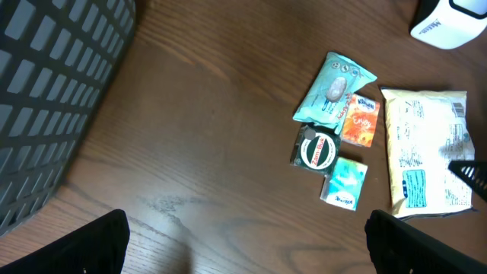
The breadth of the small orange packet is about 49 mm.
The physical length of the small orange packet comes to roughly 72 mm.
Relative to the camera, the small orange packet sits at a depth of 380 mm.
